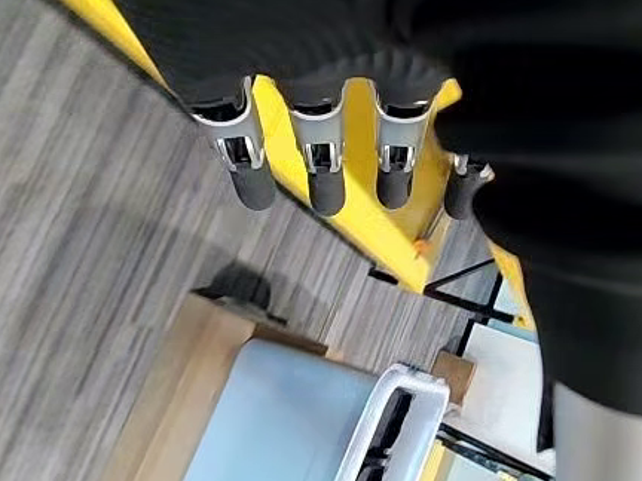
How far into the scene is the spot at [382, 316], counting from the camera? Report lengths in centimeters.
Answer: approximately 133.5 centimeters
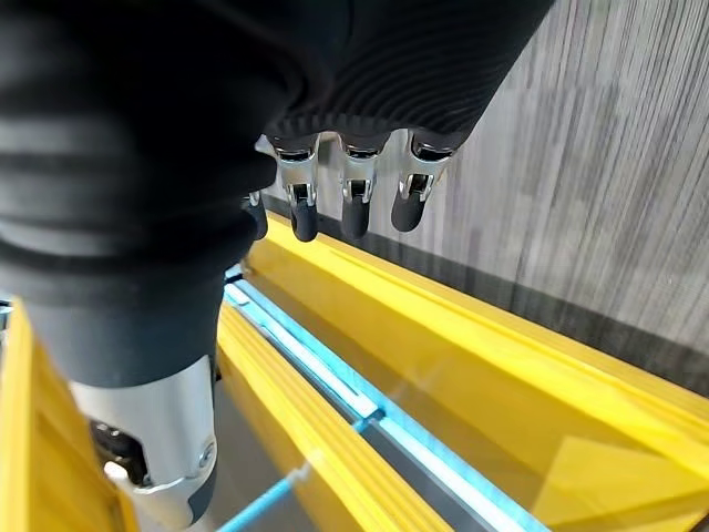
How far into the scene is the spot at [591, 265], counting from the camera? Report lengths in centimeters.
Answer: approximately 55.7 centimeters
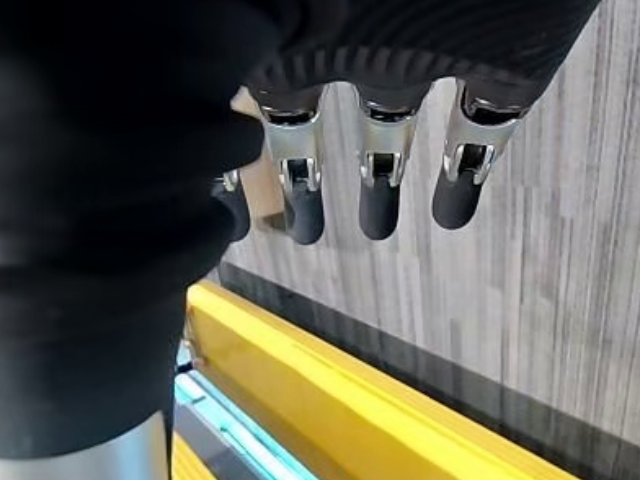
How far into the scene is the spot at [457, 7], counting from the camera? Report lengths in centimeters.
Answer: approximately 7.3 centimeters
